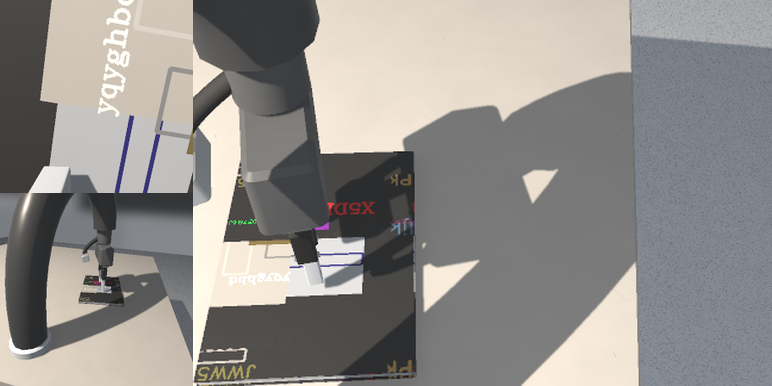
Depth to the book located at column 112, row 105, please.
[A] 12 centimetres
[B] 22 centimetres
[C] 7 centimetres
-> A
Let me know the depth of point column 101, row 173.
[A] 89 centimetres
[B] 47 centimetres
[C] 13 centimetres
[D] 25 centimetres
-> C
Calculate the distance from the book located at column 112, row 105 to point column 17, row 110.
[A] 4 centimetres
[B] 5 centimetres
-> A
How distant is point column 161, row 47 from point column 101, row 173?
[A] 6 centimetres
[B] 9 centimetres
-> A
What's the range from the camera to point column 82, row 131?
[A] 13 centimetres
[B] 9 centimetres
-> A
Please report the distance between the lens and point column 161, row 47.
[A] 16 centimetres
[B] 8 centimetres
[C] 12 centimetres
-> C
